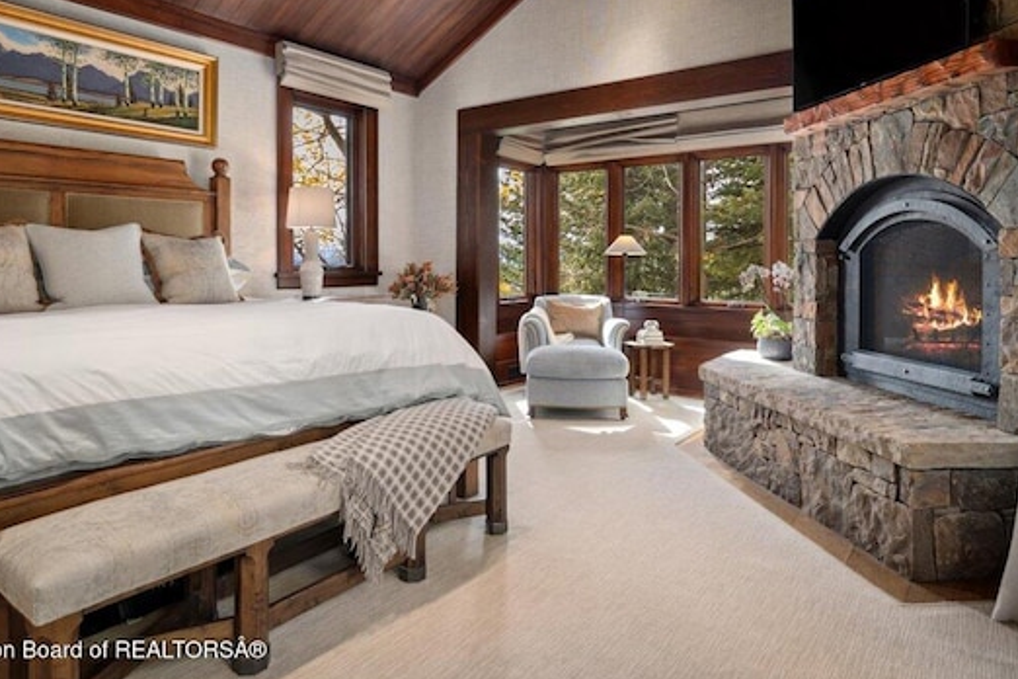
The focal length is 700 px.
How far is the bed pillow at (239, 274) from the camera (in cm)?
410.9
